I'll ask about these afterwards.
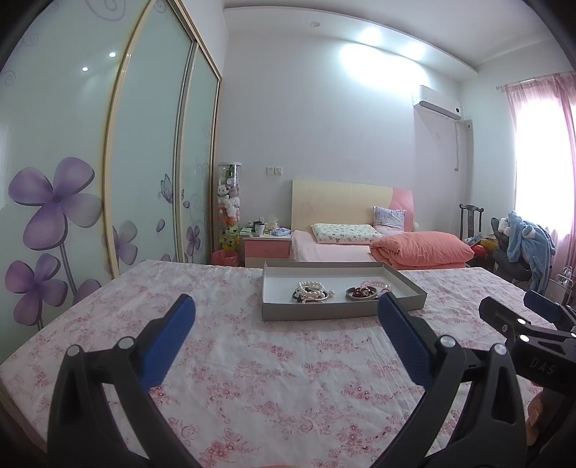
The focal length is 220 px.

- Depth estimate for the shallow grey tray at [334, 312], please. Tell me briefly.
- Depth: 1.2 feet.
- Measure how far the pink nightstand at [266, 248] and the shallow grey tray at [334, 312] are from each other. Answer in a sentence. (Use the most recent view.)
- I get 5.9 feet.
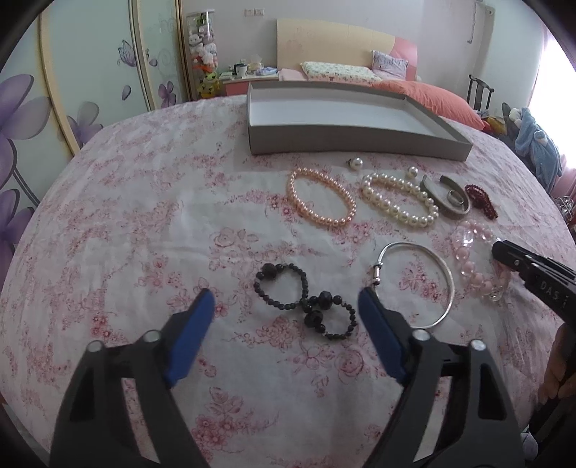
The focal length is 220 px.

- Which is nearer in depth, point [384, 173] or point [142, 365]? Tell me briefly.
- Should be point [142, 365].
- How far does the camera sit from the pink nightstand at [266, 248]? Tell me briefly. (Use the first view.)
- Somewhere near 6.9 feet.
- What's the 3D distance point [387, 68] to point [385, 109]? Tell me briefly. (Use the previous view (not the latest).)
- Straight line: 2.2 feet.
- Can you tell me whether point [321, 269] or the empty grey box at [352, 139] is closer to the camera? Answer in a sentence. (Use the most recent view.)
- The nearer one is point [321, 269].
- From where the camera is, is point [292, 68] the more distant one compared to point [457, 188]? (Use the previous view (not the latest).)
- no
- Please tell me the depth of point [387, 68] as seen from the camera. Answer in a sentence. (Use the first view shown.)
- That's 6.8 feet.
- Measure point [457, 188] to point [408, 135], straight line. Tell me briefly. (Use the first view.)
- Best guess: 3.6 feet.
